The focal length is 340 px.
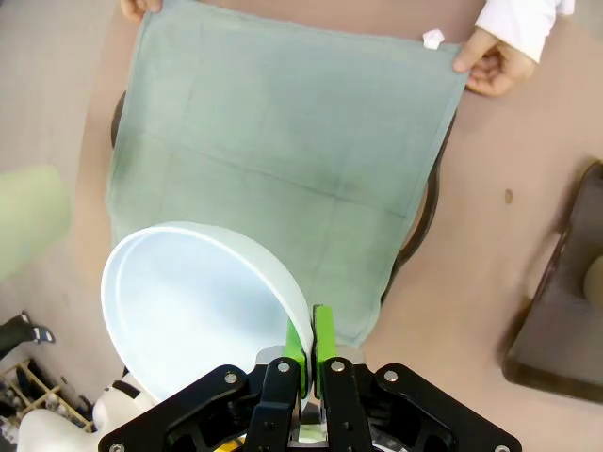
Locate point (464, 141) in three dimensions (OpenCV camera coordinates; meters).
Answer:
(0.174, -0.096, 0.311)

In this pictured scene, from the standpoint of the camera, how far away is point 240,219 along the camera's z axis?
0.428m

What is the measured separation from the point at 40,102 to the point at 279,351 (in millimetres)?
2272

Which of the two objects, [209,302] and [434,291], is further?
[434,291]

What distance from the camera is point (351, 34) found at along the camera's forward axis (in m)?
0.325

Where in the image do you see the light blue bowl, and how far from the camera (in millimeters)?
(188,311), 180 millimeters

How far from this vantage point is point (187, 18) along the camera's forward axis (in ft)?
1.275

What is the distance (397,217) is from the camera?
35.6cm

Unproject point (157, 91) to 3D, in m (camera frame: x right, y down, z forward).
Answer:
(-0.192, -0.204, 0.431)

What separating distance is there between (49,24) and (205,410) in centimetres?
242.1

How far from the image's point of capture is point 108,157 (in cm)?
48.6

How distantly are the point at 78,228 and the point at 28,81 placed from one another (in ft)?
6.463

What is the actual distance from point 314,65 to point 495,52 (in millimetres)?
195

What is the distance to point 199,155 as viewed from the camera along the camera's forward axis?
42.7 cm

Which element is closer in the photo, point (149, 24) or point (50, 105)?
point (149, 24)

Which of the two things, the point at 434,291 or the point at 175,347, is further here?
the point at 434,291

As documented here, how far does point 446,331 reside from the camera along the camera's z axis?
0.366 m

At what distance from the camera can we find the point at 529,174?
294mm
